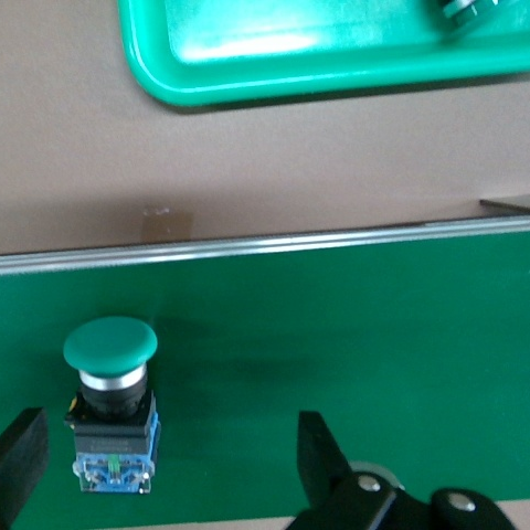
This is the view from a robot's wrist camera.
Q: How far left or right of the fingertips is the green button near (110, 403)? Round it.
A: left: 3 centimeters
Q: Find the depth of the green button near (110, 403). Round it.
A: about 17 centimeters
